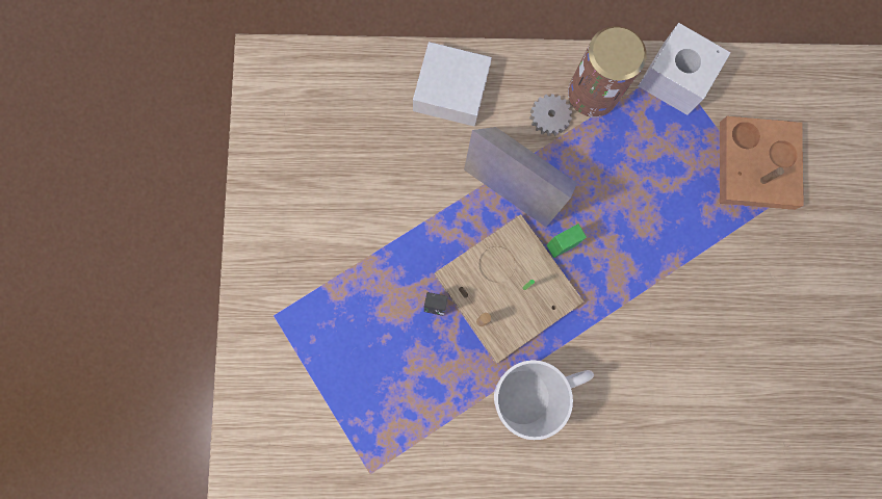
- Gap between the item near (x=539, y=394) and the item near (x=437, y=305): 4 inches
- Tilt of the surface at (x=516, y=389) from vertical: 90°
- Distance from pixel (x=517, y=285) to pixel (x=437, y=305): 5 inches
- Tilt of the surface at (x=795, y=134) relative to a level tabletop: 0°
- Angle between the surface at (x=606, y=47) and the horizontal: 0°
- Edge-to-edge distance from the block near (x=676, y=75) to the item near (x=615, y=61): 1 inch
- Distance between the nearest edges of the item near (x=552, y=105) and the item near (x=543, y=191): 1 inch
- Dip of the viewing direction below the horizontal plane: 80°
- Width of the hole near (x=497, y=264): 2 inches
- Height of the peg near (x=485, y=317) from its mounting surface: 2 inches
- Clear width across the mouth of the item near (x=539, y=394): 3 inches
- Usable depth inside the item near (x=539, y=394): 3 inches
